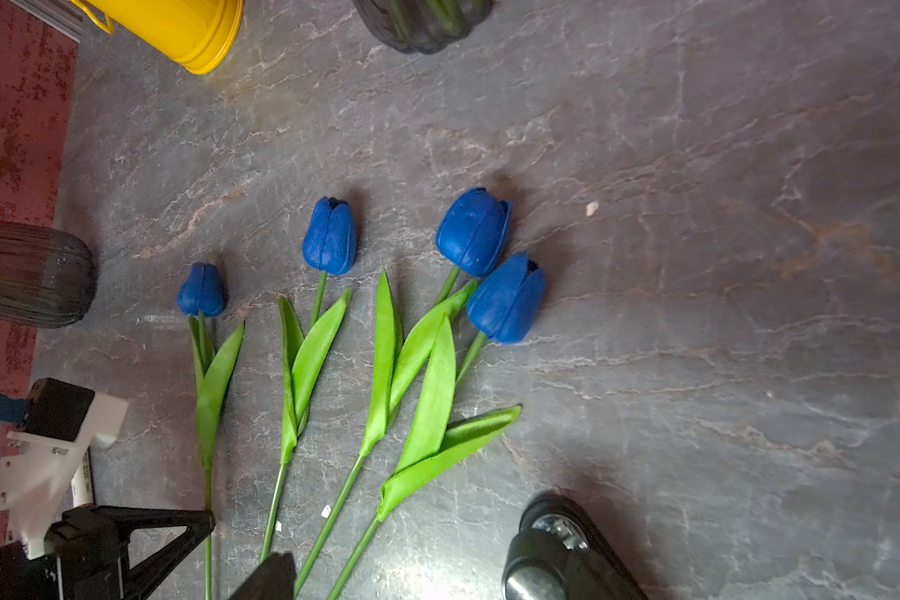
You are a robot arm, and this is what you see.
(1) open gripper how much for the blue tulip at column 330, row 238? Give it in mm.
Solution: 31 millimeters
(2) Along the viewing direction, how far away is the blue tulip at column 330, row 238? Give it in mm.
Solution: 256 millimeters
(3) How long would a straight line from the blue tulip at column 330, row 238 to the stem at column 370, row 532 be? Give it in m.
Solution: 0.173 meters
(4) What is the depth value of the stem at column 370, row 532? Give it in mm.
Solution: 250 millimeters
